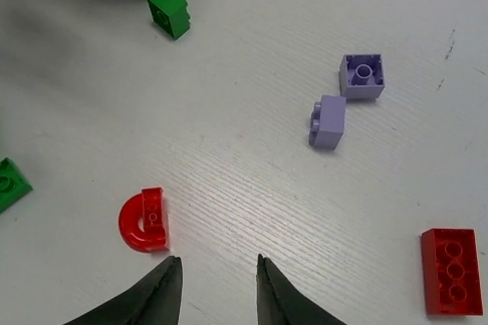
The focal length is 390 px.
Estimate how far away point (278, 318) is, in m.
0.089
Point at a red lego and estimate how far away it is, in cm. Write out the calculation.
Pixel: (450, 256)
Edges: (448, 228), (455, 315)
Size in pixels = √((455 − 448)² + (315 − 228)²) = 87 px
Physical size ≈ 6.5 cm
Distance = focal length × physical size ÷ size in pixels = 390 × 6.5 ÷ 87 = 29.1 cm
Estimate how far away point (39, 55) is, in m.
0.368
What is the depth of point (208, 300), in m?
0.311
